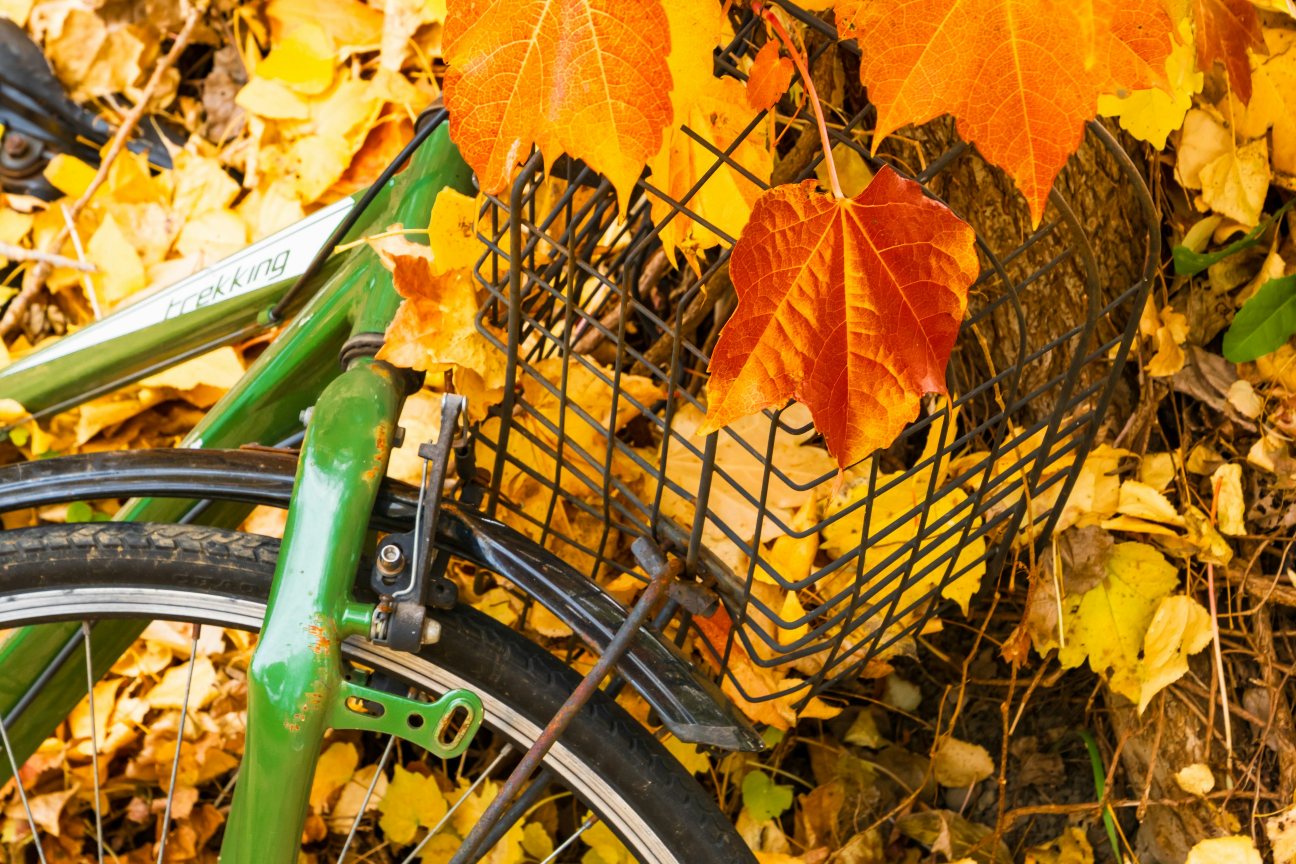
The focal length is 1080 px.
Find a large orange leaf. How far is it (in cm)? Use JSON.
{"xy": [844, 311], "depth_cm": 35.2}
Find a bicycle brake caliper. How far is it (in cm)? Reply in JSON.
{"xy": [416, 553], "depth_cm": 42.7}
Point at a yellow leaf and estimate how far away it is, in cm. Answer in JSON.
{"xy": [695, 161], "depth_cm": 39.9}
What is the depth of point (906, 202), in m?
0.338
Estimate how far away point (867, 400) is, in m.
0.354
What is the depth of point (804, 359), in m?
0.352
